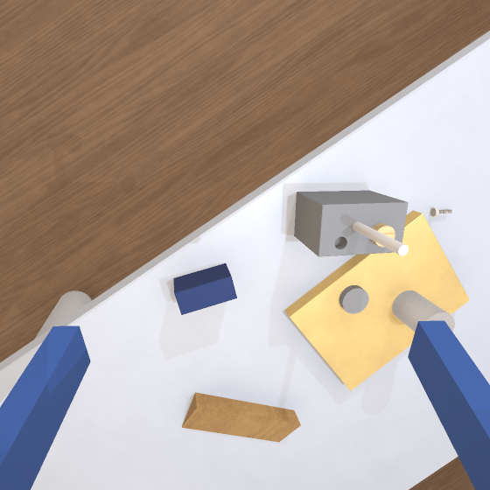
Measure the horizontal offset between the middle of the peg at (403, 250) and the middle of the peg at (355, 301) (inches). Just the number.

3.9

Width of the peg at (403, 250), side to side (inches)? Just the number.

0.3

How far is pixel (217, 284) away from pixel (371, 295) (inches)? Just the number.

6.9

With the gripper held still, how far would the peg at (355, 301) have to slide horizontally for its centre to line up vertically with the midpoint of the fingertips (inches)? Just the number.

7.8

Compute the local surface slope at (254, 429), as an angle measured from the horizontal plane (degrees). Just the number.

26

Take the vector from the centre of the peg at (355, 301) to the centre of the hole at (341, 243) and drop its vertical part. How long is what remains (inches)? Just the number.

3.6

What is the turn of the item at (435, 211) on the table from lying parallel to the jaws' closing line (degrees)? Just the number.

0

